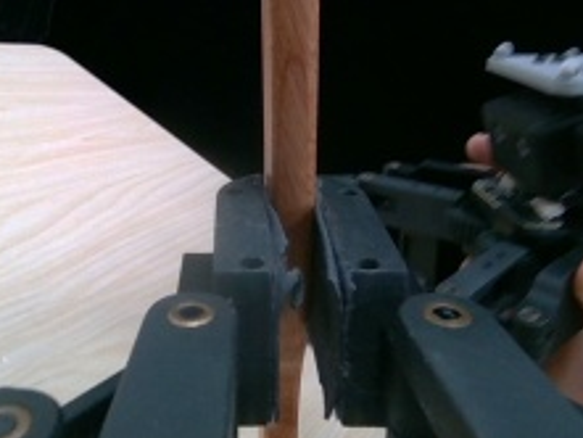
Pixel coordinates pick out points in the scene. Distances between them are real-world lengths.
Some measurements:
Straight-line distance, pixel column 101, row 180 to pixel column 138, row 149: 77 millimeters.
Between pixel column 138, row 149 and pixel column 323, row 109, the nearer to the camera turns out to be pixel column 138, row 149.
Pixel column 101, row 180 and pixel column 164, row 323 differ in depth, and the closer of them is pixel column 164, row 323.
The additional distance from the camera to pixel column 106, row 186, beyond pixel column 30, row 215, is 69 millimeters.
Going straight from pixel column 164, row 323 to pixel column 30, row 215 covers 319 millimeters.
